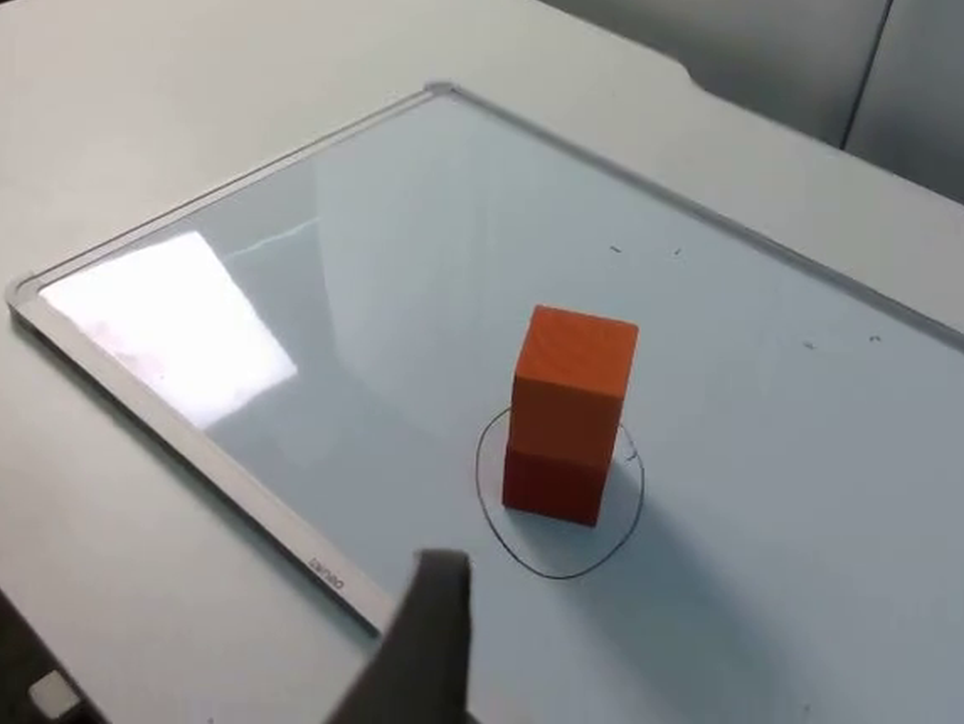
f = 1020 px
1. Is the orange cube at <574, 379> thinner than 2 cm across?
no
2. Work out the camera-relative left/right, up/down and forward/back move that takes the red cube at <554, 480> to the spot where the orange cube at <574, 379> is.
right 0.3 cm, then up 5.0 cm, then back 4.6 cm
